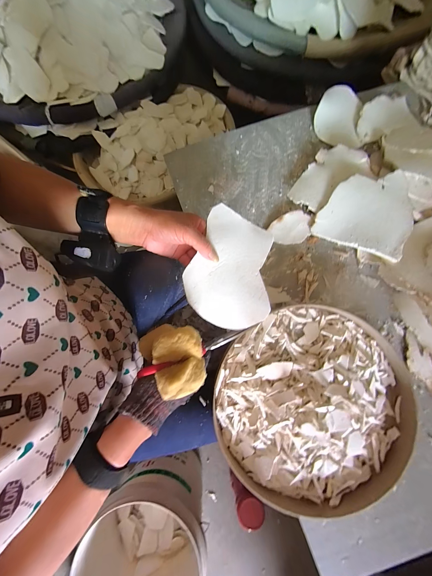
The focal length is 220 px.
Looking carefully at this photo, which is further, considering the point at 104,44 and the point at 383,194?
the point at 104,44

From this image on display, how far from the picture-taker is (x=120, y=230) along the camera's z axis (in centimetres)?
29.0

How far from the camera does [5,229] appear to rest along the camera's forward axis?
0.167 m

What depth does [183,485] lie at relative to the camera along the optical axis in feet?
2.018

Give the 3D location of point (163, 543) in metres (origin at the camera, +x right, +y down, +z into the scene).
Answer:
(-0.147, 0.714, 0.616)

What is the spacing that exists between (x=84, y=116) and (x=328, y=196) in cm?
86.1

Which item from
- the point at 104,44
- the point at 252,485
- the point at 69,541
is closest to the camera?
the point at 69,541

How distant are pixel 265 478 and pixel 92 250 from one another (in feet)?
1.375

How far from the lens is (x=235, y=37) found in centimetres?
76.9

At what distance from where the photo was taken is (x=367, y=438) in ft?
1.149

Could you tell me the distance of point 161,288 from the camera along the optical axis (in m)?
0.446

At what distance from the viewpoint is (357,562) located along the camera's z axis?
341 millimetres

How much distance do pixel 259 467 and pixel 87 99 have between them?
1.145 meters

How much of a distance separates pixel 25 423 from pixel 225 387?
0.860 feet

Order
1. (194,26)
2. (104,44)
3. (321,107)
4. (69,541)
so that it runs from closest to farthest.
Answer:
(69,541), (321,107), (104,44), (194,26)

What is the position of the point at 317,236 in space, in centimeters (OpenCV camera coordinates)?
(19.5, -9.9, 42.6)

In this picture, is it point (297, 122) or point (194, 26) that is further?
point (194, 26)

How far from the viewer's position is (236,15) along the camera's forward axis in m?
0.737

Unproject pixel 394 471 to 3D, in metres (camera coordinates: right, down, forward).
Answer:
(0.270, 0.277, 0.334)

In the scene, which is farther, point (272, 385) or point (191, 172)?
point (191, 172)

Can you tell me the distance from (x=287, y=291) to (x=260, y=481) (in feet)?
1.019

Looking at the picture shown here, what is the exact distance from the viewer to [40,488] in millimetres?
157

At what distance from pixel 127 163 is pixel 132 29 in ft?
1.512
